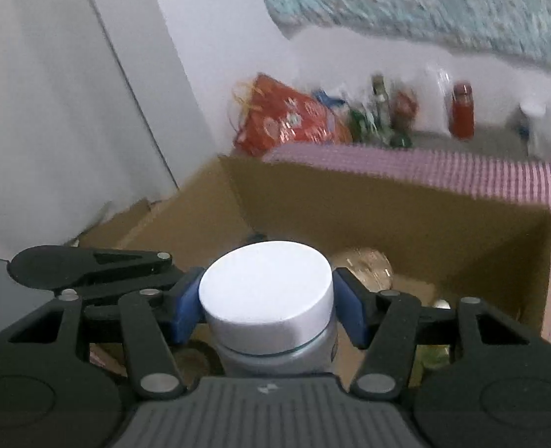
How do the open cardboard box seen at (436, 208) and the spot at (314, 119) compare, which is closer to the camera? open cardboard box seen at (436, 208)
Camera-to-spot at (58, 135) range (cm)? Just the number. 98.4
Estimate depth: the spot at (89, 63). Answer in cm. Just the number. 99.0
depth from camera for the spot at (369, 201)
Answer in cm. Just the number. 29.3
Which lies at a shorter distance from the camera: the spot at (90, 24) or the spot at (357, 118)? spot at (90, 24)
